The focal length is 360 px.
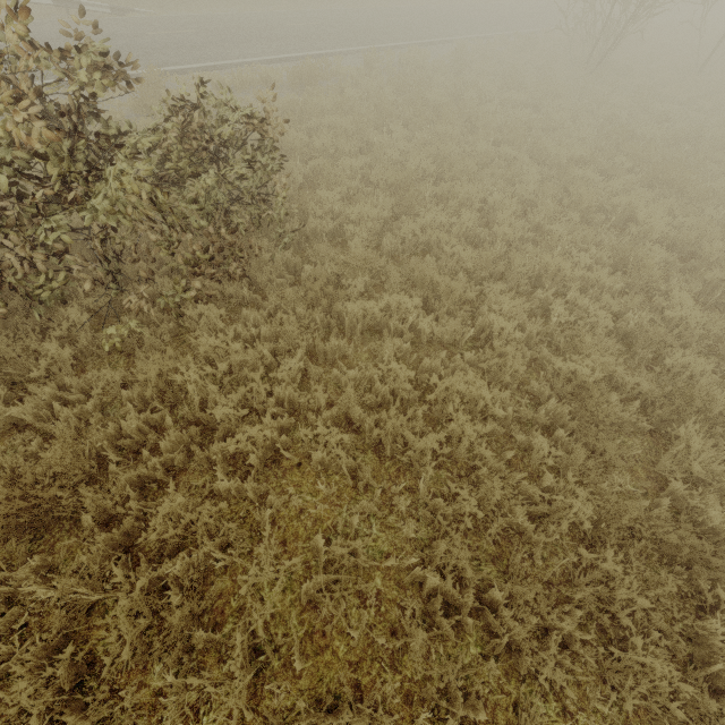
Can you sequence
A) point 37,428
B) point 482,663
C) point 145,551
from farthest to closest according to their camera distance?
point 37,428, point 145,551, point 482,663

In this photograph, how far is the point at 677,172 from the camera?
26.9ft

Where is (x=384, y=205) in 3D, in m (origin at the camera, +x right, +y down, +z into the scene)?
(0.42, -2.99, 6.90)

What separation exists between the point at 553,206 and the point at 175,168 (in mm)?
6600

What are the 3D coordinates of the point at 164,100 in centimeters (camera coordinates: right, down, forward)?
(-251, -333, 460)

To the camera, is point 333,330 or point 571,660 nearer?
point 571,660

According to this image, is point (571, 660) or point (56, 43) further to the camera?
point (56, 43)

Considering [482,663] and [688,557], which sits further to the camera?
[688,557]

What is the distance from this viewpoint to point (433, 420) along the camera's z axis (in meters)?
4.42

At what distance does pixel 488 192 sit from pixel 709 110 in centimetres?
1213

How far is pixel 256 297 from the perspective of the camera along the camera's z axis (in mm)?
5375

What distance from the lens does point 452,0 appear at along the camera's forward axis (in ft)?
85.1

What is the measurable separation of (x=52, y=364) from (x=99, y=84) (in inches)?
121

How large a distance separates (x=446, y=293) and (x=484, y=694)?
171 inches

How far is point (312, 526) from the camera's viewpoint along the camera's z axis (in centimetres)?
356

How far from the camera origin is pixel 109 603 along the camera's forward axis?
121 inches

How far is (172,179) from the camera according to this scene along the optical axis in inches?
196

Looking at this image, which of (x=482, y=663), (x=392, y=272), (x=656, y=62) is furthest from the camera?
(x=656, y=62)

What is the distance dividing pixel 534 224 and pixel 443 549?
251 inches

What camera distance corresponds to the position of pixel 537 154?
30.8 ft

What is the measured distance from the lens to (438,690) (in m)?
2.88

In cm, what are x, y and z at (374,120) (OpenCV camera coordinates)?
(31, -636, 953)

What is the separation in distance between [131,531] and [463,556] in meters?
3.05
